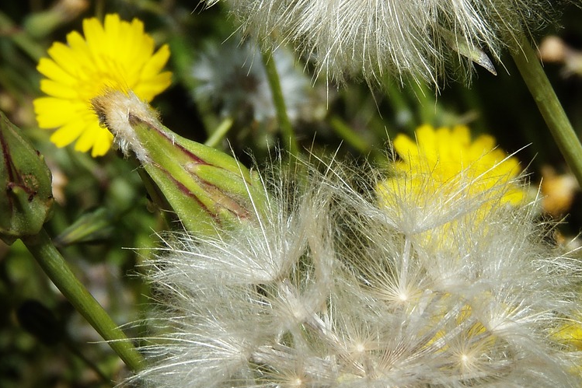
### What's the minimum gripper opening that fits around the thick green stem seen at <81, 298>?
My estimate is 0.2 cm.

